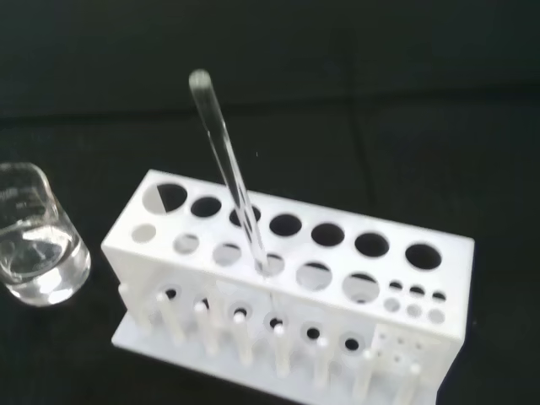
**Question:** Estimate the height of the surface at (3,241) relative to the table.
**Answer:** Approximately 8.3 cm.

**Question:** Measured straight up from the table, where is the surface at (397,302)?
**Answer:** Approximately 8.6 cm.

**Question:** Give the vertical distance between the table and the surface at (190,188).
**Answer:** Approximately 8.7 cm.

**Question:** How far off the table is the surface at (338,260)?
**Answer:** Approximately 8.8 cm.

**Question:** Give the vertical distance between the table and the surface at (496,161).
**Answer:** Approximately 0.0 cm.

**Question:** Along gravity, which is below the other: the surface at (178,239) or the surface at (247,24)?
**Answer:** The surface at (247,24).

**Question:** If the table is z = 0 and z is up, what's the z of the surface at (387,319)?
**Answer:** Approximately 8.8 cm.

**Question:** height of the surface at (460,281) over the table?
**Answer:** Approximately 8.8 cm.

